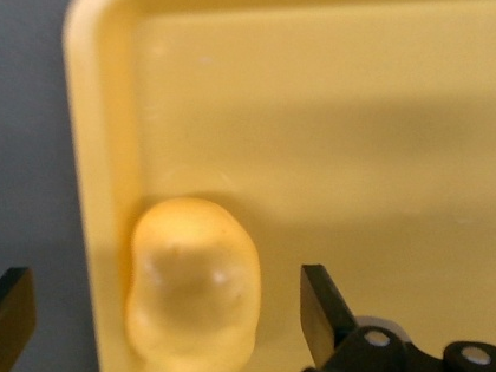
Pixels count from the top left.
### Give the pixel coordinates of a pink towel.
I don't see a pink towel.

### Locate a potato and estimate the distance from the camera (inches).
x=194, y=291, 7.9 inches

